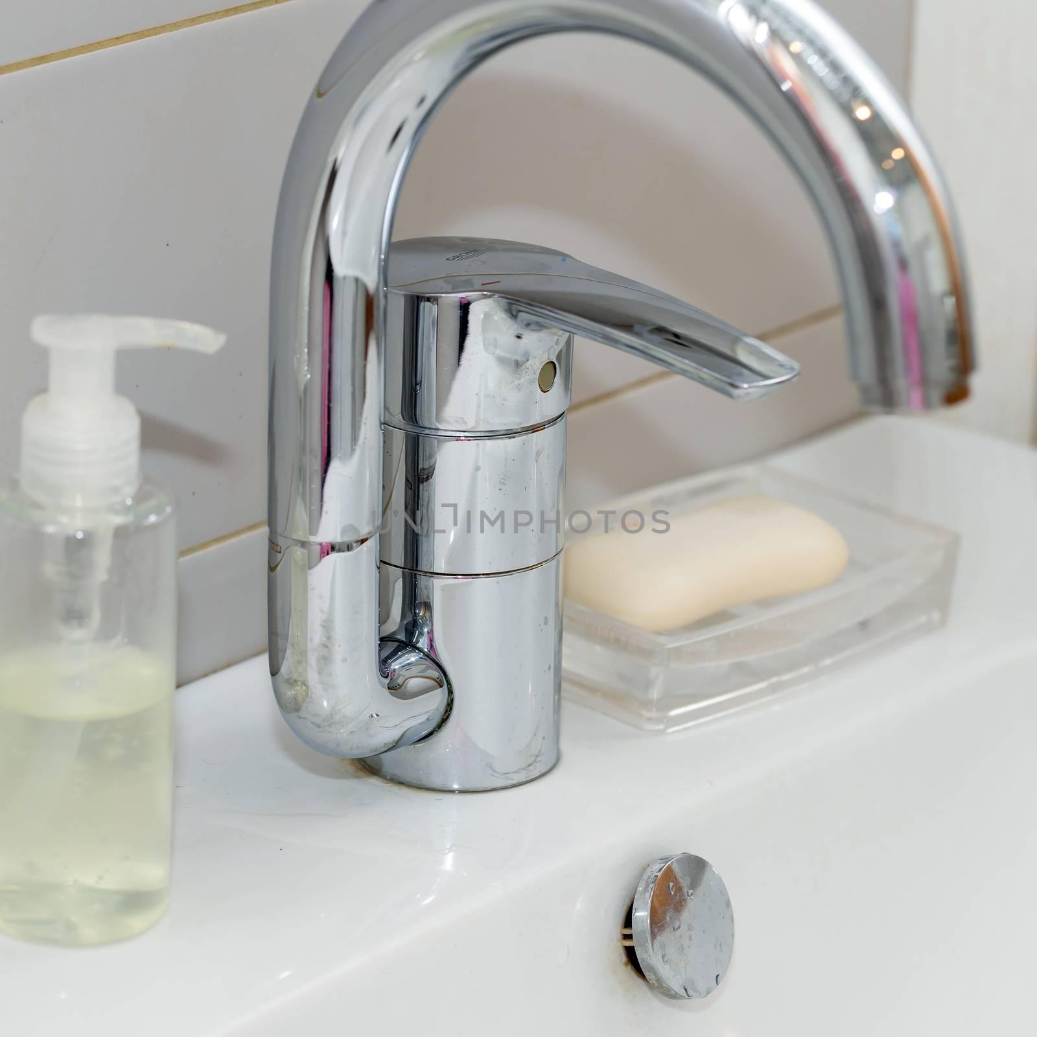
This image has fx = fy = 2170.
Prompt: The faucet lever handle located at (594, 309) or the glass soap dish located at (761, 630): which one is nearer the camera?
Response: the faucet lever handle

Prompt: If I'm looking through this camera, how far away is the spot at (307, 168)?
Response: approx. 0.507 m

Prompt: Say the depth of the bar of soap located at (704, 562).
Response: approx. 0.638 m

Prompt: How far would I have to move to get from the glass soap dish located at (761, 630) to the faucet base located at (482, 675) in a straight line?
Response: approx. 0.106 m

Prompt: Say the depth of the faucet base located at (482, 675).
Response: approx. 0.564 m

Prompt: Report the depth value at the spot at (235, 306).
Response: approx. 0.604 m

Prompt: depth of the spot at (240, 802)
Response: approx. 0.574 m

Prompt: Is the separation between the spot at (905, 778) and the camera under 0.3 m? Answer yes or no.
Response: no

